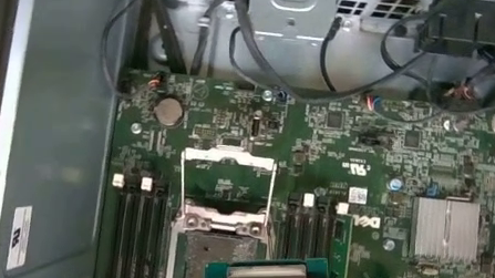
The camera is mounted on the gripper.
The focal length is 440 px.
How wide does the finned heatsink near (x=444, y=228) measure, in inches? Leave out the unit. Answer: 1.8
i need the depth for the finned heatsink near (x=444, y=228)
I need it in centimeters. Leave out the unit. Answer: 30.9
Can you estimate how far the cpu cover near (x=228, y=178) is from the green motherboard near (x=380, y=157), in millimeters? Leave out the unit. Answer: 112
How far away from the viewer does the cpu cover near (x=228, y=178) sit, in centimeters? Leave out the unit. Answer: 32.4
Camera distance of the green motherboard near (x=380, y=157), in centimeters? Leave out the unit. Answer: 32.3
